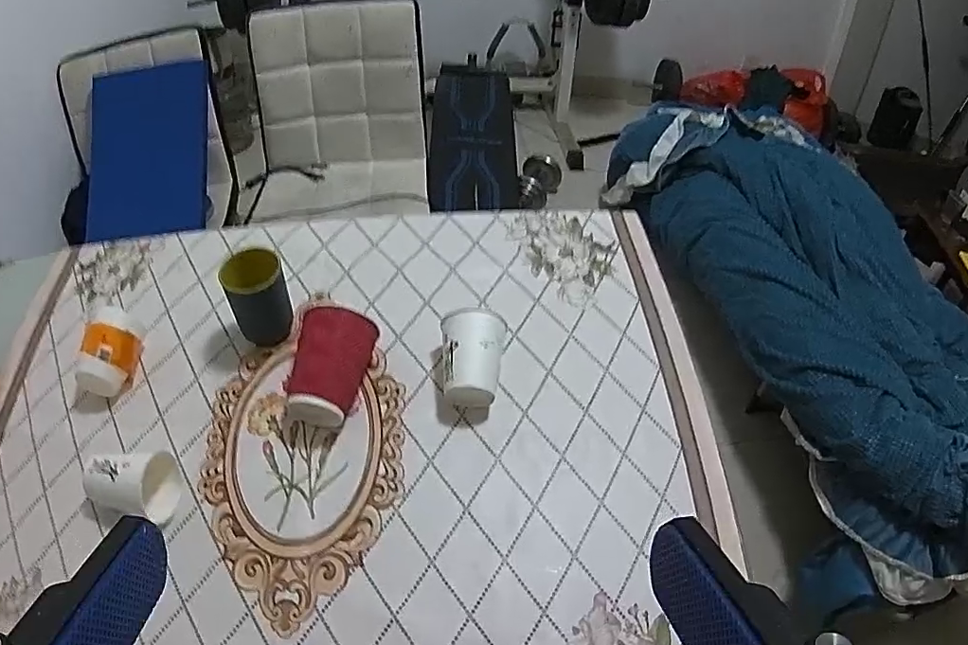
Operator: Pushing it away from the image centre, which direction does the orange-banded white cup at <115, 336> go: left or right?
Robot: left
Operator: Does a rightward nudge carry the dark green cup at <251, 277> toward the centre or away from the centre of the image?
Robot: toward the centre
Operator: Which direction should a lid resting on the orange-banded white cup at <115, 336> be shifted in the image to cover the red cup at <335, 345> instead, left or right?
Robot: right
